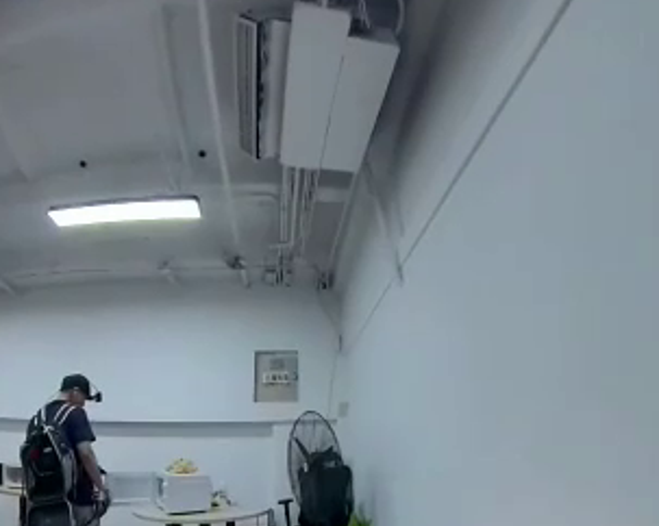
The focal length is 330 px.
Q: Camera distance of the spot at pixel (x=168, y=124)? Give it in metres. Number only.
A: 2.3
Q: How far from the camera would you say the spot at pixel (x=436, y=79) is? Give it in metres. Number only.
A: 1.6
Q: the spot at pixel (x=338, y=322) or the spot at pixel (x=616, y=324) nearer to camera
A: spot at pixel (x=616, y=324)
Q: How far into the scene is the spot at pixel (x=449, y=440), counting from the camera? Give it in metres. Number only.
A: 1.1
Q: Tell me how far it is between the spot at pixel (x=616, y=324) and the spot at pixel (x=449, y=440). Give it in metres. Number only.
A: 0.8
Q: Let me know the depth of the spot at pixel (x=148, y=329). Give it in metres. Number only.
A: 3.2
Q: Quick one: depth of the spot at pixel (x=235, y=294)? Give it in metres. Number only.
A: 3.6
